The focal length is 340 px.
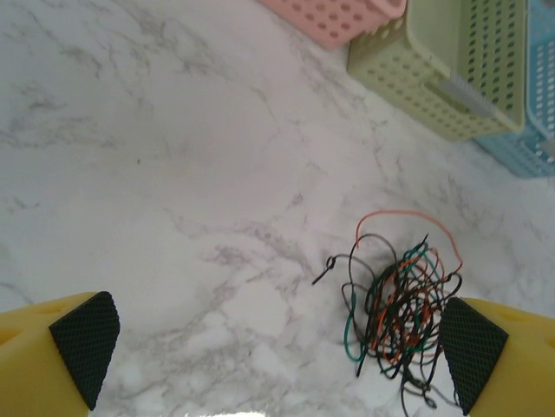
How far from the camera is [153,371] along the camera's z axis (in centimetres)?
22.2

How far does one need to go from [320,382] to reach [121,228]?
209 mm

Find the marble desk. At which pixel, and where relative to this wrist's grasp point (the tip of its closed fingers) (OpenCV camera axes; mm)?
(156, 156), offset (-86, -66, 144)

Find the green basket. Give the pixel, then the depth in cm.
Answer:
(408,75), 32.8 cm

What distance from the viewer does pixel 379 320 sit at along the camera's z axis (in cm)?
31.0

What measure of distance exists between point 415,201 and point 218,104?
25.2cm

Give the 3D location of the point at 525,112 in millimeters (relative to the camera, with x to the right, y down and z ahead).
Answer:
(287, -109, 384)

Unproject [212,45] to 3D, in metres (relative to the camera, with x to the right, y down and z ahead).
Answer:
(-0.051, -0.131, 0.273)

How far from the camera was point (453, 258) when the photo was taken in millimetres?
419

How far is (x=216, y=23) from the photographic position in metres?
0.28

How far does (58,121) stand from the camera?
20.9 centimetres

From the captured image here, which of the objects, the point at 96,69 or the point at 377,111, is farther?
the point at 377,111

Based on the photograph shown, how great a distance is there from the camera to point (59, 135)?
0.683ft

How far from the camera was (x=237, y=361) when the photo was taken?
254 mm

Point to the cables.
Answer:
(401, 308)

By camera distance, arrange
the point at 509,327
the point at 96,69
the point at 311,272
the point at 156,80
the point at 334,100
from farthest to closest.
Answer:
1. the point at 334,100
2. the point at 311,272
3. the point at 156,80
4. the point at 96,69
5. the point at 509,327

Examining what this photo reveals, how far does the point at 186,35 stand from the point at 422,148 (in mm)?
296

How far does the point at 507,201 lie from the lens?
0.51 meters

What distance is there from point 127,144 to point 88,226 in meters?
0.06

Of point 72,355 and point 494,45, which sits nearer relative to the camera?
point 72,355
